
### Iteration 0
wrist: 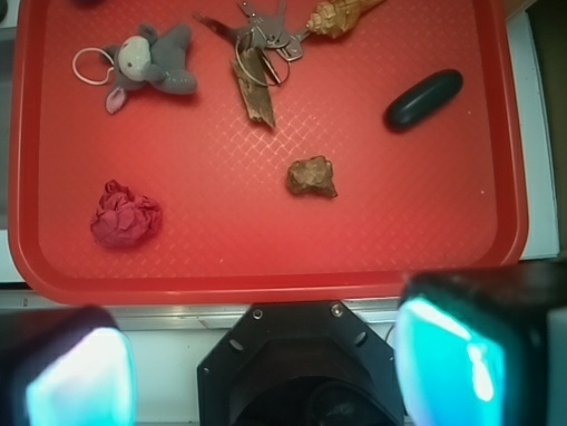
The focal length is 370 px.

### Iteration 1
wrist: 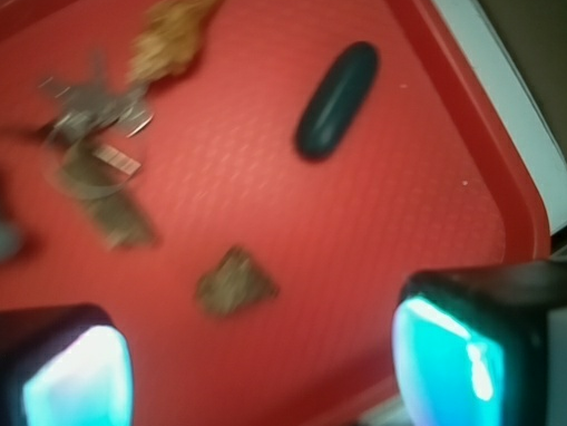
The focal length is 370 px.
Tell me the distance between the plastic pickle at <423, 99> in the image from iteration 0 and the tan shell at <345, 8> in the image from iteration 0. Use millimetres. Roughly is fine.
In the real scene, the plastic pickle at <423, 99> in the image from iteration 0 and the tan shell at <345, 8> in the image from iteration 0 are separated by 103 mm, point to point.
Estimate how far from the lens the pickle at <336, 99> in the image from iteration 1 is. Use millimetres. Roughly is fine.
Along the camera's viewing axis, the pickle at <336, 99> in the image from iteration 1 is 213 mm out.
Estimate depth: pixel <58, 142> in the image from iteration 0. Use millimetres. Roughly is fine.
Pixel <58, 142> in the image from iteration 0 appears at a camera distance of 303 mm.
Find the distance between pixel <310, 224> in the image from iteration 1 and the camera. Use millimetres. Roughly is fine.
Pixel <310, 224> in the image from iteration 1 lies at roughly 225 mm from the camera.
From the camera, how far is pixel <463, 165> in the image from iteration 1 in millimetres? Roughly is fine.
In camera coordinates, pixel <463, 165> in the image from iteration 1 has a depth of 233 mm.
